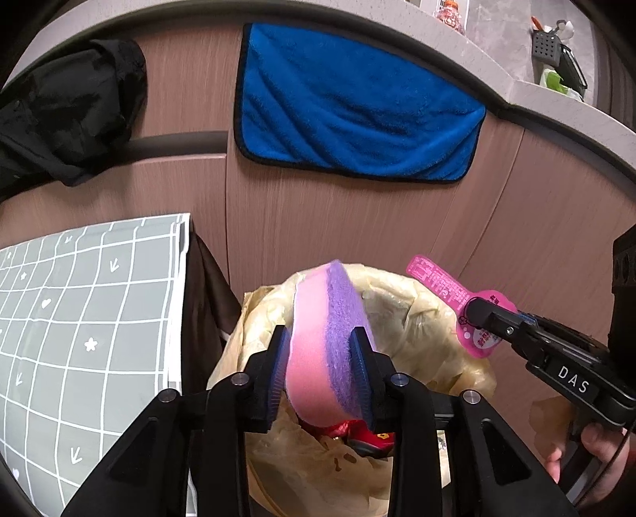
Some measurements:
Q: Guess how far the trash bin @ [418, 319] is from the lens. (Unit: metres)
A: roughly 0.25 m
Q: Guess how far the blue towel @ [354, 107] is from the lens. (Unit: metres)
A: roughly 0.23 m
Q: Guess how far the pink-and-purple sponge @ [326, 342] is from the lens. (Unit: metres)
A: roughly 0.11 m
Q: Guess how far point [466, 203] is from the lens. (Unit: metres)
A: roughly 0.38 m
Q: Guess how far point [156, 103] is from the lens. (Unit: metres)
A: roughly 0.17 m
